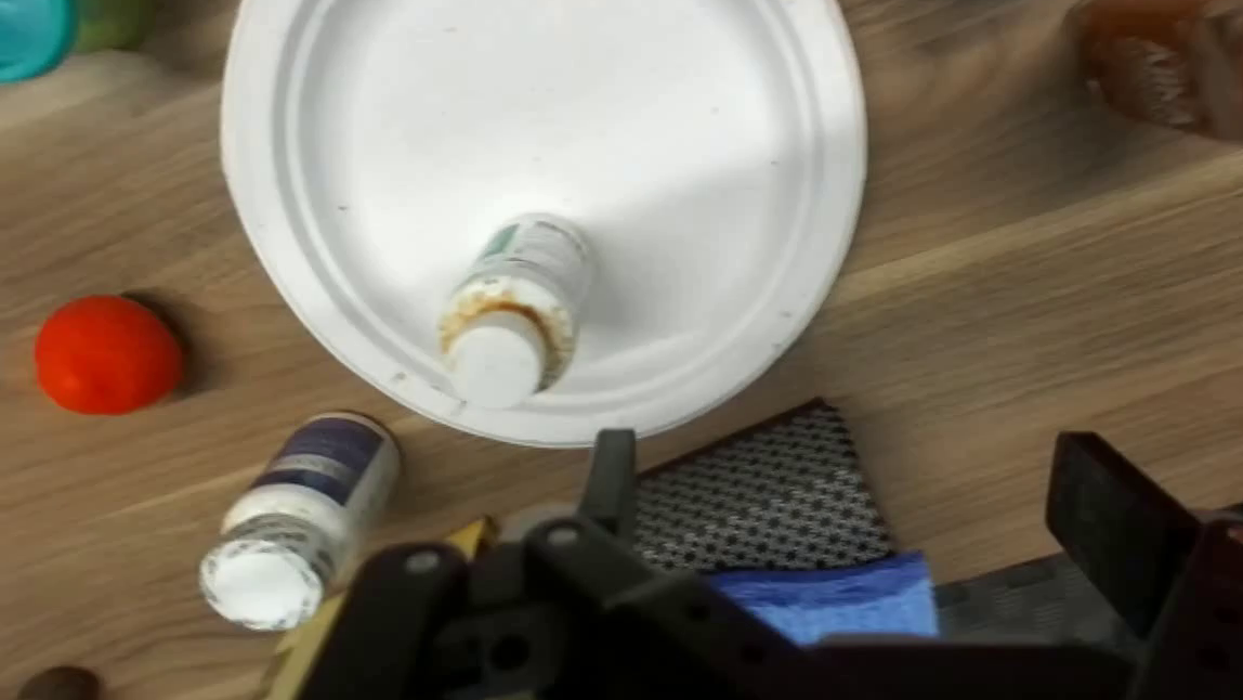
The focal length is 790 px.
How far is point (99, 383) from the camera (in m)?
0.275
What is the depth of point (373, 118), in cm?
28.3
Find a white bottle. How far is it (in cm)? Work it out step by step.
Location: (507, 325)
Endpoints: (451, 295), (577, 326)
Span in pixels = √((577 - 451)² + (326 - 295)²) = 130 px
True span ≈ 3.8 cm
Depth = focal length · true span / span in pixels = 790 · 3.8 / 130 = 23.1 cm
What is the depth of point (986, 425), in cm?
35.2
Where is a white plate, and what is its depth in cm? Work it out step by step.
Location: (618, 92)
Endpoints: (235, 201), (859, 201)
Span in pixels = 859 - 235 = 624 px
True span ≈ 21.9 cm
Depth = focal length · true span / span in pixels = 790 · 21.9 / 624 = 27.7 cm
